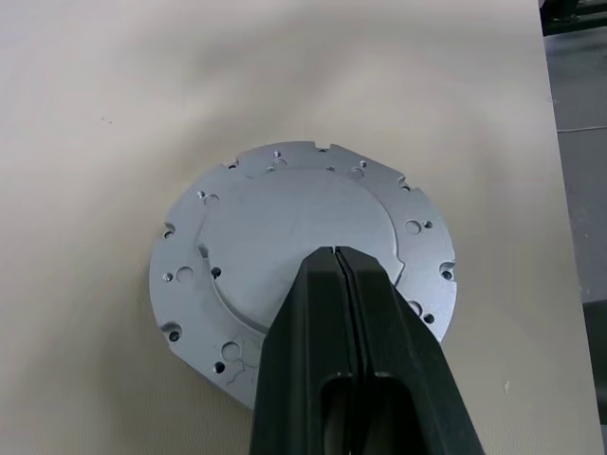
Input: Of pixel [345, 332] and the lid @ [284, 247], which lies nearer to the camera? Reply in plain English.
Output: Of pixel [345, 332] and the lid @ [284, 247], the shallower in depth is pixel [345, 332].
Input: Which is the closer of the two, pixel [248, 190] or pixel [547, 151]? Reply in plain English.
Output: Of pixel [248, 190] and pixel [547, 151], the shallower in depth is pixel [248, 190].
Input: Can you see whether pixel [253, 114] or pixel [435, 260] is farther from the camera? Reply in plain English.
Output: Of pixel [253, 114] and pixel [435, 260], the one farther from the camera is pixel [253, 114].
Input: Need depth of pixel [176, 279] from the camera. Reply in plain English.
Output: The picture puts pixel [176, 279] at a depth of 10.4 cm.
Input: Checking: how far is pixel [345, 332] from the lid @ [284, 247]? Reply in plain English.
Output: Taking depth into account, pixel [345, 332] and the lid @ [284, 247] are 4.8 cm apart.
Input: What depth would a depth sensor at the camera report for pixel [444, 275]? Reply in plain English.
Output: In camera coordinates, pixel [444, 275] has a depth of 10.9 cm.
Input: Measure pixel [547, 151] to pixel [435, 260], straight line. Reply in plain English.
Output: The real-world distance between pixel [547, 151] and pixel [435, 260] is approximately 10.2 cm.
